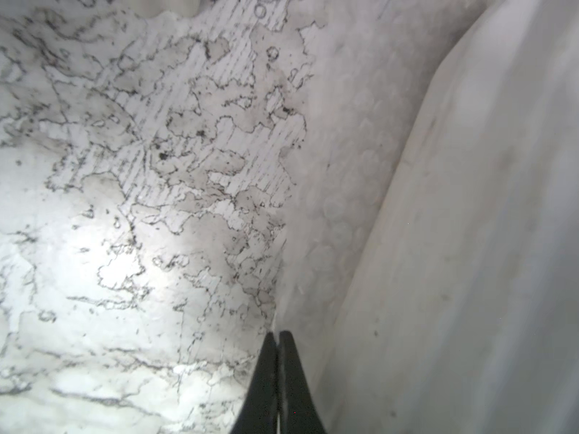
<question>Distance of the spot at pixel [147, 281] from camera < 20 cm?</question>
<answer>yes</answer>
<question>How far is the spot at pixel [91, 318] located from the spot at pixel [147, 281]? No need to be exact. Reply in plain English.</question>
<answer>3 cm</answer>
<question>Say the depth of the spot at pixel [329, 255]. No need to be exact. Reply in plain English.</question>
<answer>It's about 13 cm away.</answer>
